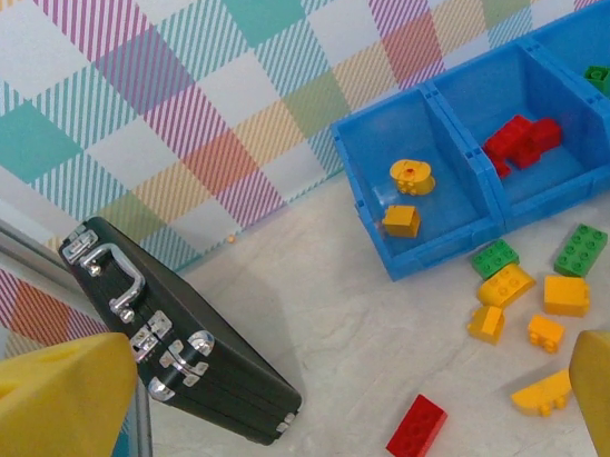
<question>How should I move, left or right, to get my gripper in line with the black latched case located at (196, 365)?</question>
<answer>left</answer>
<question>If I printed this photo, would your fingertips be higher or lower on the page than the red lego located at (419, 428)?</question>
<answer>higher</answer>
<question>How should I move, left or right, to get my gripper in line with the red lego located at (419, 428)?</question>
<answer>right</answer>
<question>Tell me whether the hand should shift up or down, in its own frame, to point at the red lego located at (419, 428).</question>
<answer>down</answer>
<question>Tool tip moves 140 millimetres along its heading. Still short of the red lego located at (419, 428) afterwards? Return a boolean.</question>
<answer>true</answer>
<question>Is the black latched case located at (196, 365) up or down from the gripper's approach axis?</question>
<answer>down</answer>
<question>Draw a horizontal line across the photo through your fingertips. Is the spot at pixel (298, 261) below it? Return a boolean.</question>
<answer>false</answer>
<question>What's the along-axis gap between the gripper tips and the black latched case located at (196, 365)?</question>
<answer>19.5 centimetres</answer>
